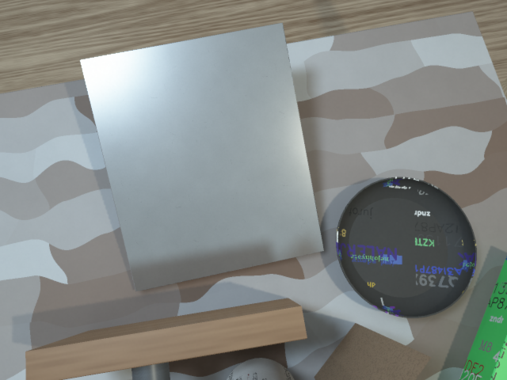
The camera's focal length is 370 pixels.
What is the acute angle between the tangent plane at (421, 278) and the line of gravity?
about 90°

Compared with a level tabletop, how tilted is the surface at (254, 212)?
about 19°

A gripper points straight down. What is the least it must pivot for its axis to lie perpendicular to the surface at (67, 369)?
about 0°

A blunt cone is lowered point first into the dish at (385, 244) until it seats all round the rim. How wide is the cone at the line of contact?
about 4.8 inches

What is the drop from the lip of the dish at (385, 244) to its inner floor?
about 0.7 inches

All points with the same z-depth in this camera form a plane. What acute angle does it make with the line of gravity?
about 77°

